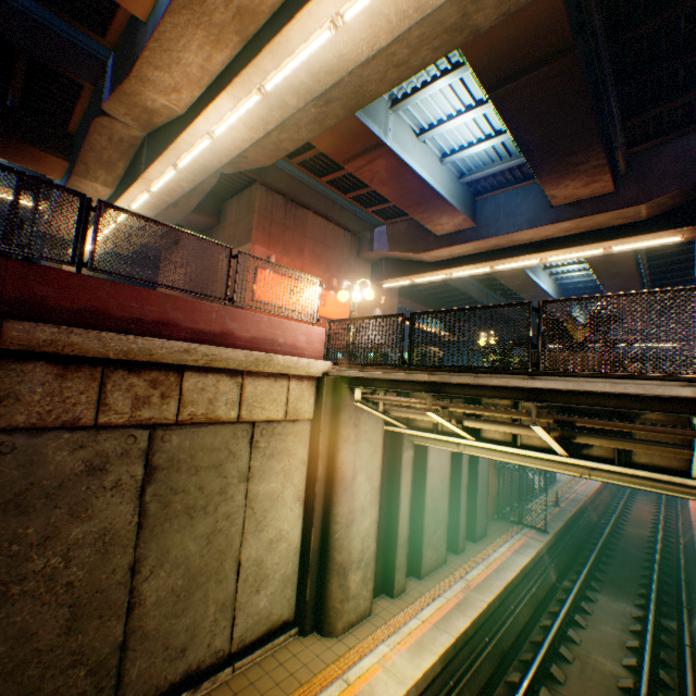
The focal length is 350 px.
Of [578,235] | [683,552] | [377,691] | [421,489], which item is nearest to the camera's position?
[377,691]

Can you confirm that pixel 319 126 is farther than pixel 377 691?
Yes

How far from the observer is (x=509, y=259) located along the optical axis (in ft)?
56.3

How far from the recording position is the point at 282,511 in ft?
25.9

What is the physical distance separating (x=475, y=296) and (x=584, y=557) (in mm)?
25164

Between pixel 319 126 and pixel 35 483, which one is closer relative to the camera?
pixel 35 483

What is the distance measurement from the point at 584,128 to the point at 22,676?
1694 cm

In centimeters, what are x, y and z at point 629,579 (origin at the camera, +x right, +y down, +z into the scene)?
(1139, 936, 1410)

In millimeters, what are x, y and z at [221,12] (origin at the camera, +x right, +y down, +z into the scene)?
(-2567, -6797, 7051)

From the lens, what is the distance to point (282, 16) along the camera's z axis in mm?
6781

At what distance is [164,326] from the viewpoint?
6.25m

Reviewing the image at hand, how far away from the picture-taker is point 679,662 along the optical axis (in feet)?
32.6

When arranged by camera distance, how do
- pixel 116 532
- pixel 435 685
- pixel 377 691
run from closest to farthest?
pixel 116 532 → pixel 377 691 → pixel 435 685

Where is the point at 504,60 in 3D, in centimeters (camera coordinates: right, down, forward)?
(380, -701, 848)

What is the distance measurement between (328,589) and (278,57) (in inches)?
462

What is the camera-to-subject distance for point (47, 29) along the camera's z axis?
11.3 metres

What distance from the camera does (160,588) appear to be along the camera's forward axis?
5992 millimetres

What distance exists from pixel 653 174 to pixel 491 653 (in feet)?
53.9

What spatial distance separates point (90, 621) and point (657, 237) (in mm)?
20154

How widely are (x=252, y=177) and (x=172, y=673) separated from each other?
17.9 m

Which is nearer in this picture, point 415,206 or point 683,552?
point 415,206

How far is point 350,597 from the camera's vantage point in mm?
8312

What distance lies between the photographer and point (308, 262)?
19.2 metres
